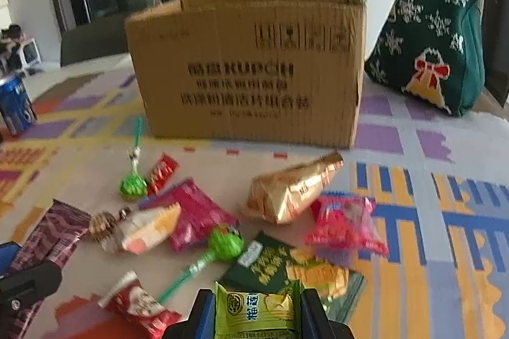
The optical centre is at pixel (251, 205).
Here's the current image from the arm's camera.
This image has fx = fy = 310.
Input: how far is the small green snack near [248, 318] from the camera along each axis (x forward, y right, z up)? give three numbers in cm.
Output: [10.3, -0.3, -3.6]
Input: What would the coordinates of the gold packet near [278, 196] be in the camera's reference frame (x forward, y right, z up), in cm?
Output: [21.1, 1.5, 1.3]
